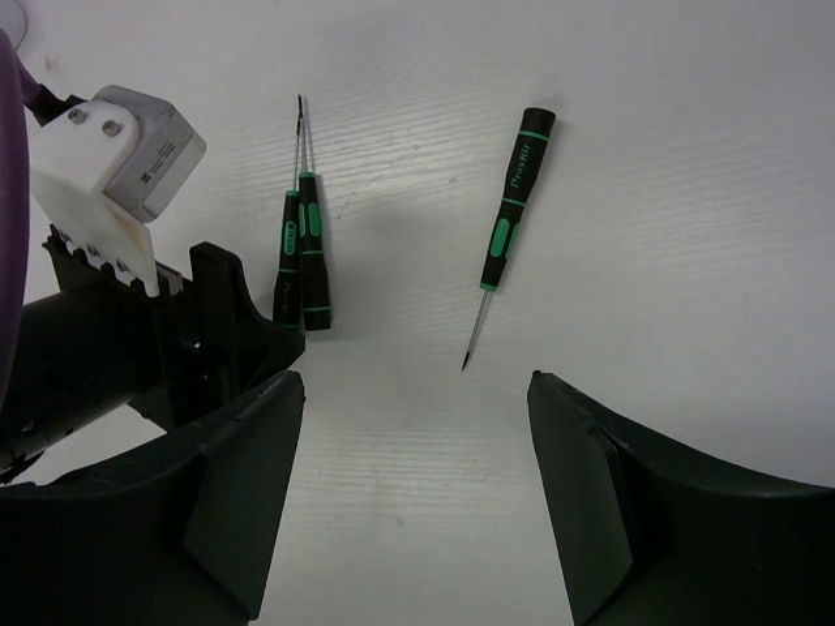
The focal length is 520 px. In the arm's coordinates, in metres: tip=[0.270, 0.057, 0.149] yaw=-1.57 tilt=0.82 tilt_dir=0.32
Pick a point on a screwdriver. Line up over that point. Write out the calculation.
Screwdriver: pixel (538, 120)
Where the gripper would land: (503, 326)
Gap right in the image ≈ 0.020 m
Gap up in the image ≈ 0.107 m
Image right, in the arm's axes = (cos(yaw), sin(yaw)) = (cos(-1.57), sin(-1.57)) = (0.001, -1.000)
Image up, in the arm's axes = (-sin(yaw), cos(yaw)) = (1.000, 0.001)
Move = gap right · image right + gap up · image up = 0.020 · (0.001, -1.000) + 0.107 · (1.000, 0.001) = (0.107, -0.020) m
New position = tip + move = (0.270, 0.057) + (0.107, -0.020) = (0.377, 0.037) m
Distance to move = √(0.107² + (-0.020)²) = 0.109 m
Lined up already (within 0.02 m)? 0.109 ≥ 0.02, so no
